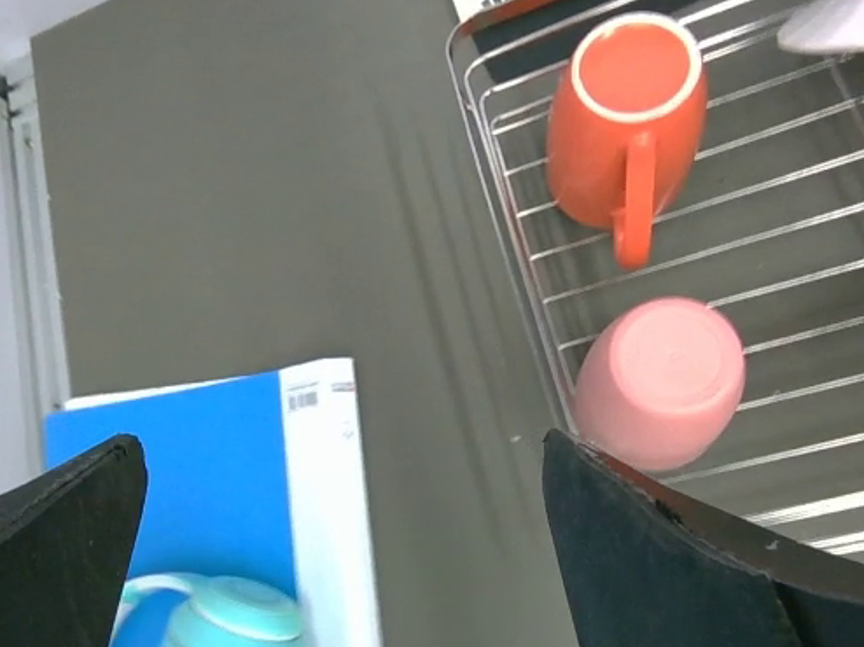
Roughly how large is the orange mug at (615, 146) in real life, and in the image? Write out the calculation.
True size ≈ 11.8 cm
Edges: (585, 223), (667, 18)
Apparent size = √((667 - 585)² + (223 - 18)²) = 221 px
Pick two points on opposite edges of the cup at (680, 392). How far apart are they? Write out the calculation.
True size ≈ 6.3 cm
Edges: (595, 344), (729, 419)
Apparent size = √((729 - 595)² + (419 - 344)²) = 154 px
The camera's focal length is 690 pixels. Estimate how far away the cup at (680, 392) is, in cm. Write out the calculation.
Depth = focal length · true size / apparent size = 690 · 6.3 / 154 = 28.2 cm
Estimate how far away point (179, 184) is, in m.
0.546
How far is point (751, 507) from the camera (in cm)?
38.0
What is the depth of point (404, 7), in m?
0.515
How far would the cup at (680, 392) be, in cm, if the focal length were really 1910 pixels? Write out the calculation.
Depth = focal length · true size / apparent size = 1910 · 6.3 / 154 = 78.1 cm
